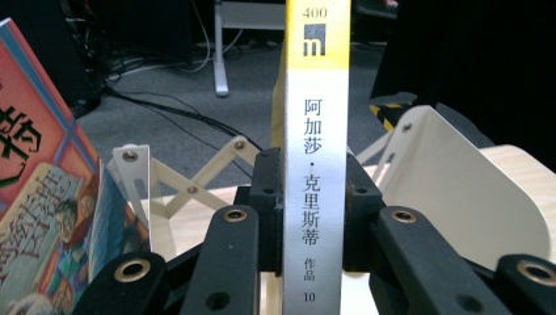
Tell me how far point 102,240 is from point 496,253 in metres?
0.27

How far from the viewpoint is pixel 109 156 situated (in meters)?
1.21

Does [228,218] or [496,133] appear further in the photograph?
[496,133]

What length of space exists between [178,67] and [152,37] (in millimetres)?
249

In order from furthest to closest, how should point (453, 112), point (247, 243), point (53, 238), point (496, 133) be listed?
point (453, 112) → point (496, 133) → point (53, 238) → point (247, 243)

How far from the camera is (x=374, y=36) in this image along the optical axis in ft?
7.35

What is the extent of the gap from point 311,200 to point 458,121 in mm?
1830

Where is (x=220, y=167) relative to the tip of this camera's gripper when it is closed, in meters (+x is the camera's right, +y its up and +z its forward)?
(-0.055, 0.000, 0.116)

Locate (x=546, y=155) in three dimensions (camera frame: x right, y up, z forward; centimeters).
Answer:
(98.2, 0.8, 103.1)

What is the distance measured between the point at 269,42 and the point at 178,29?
2.725 feet

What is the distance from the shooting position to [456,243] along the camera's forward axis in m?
0.23

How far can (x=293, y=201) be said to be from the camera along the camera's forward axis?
0.240 ft

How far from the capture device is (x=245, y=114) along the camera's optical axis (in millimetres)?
1526

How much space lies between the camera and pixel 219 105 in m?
1.57

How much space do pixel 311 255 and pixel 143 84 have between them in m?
1.79

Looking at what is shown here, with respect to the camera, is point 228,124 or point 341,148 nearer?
point 341,148

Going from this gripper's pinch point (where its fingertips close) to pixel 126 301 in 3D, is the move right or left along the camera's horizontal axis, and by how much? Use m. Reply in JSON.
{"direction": "left", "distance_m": 0.037}

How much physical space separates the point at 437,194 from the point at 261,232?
21.7 cm

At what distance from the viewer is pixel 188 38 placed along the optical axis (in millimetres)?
1526

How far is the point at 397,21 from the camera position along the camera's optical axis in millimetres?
1200

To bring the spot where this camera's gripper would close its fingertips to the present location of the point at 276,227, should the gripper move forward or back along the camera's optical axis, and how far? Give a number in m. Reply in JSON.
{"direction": "back", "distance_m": 0.033}

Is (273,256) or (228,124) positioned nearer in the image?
(273,256)

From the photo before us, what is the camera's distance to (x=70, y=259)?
5.85 inches

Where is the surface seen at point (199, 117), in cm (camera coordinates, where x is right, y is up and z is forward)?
(-39.9, 20.7, 146.9)

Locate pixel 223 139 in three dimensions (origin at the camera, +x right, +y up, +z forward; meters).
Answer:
(-0.257, 0.085, 1.365)

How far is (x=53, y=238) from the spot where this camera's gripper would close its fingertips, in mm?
126

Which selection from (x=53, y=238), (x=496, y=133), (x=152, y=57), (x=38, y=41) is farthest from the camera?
(x=152, y=57)
